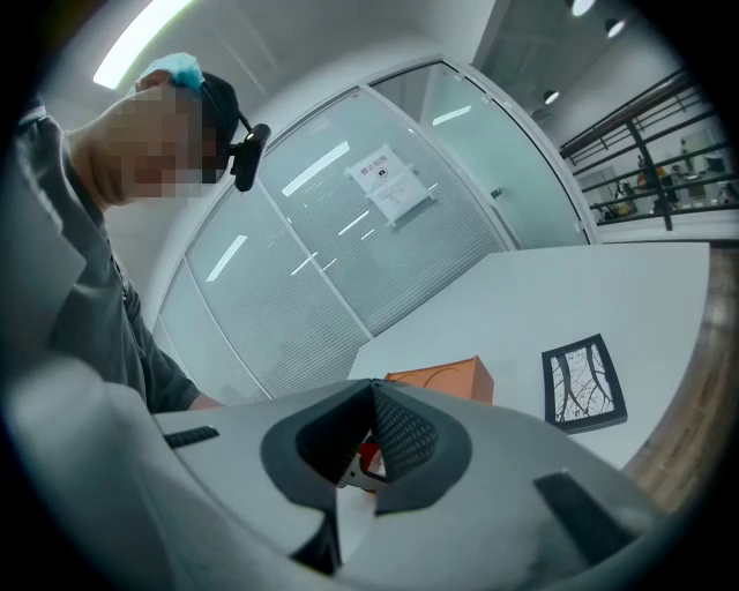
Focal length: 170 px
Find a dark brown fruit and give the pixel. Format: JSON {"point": null}
